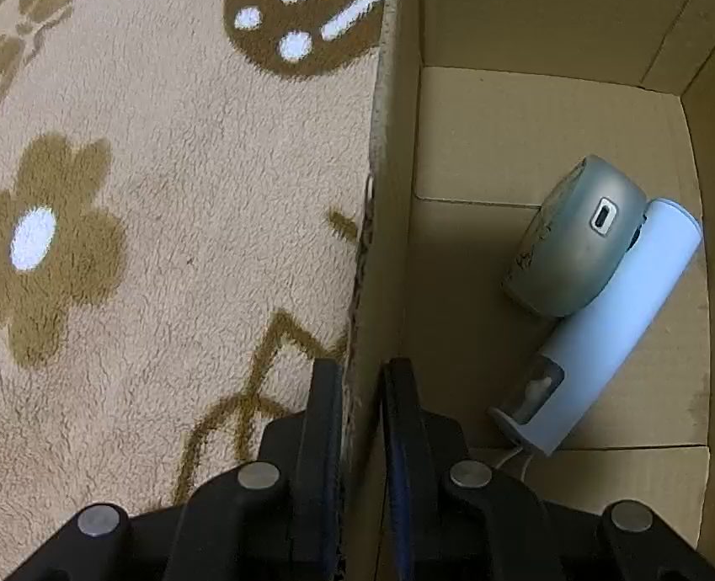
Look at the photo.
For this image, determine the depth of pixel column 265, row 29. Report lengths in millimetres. About 240 mm.
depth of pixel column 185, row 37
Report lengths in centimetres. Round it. About 25 cm.
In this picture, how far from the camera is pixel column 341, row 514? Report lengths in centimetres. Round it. About 8 cm.
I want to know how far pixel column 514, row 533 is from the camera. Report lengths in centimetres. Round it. About 7 cm.
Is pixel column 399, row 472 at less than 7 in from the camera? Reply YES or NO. YES.
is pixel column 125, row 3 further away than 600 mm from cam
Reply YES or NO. NO.
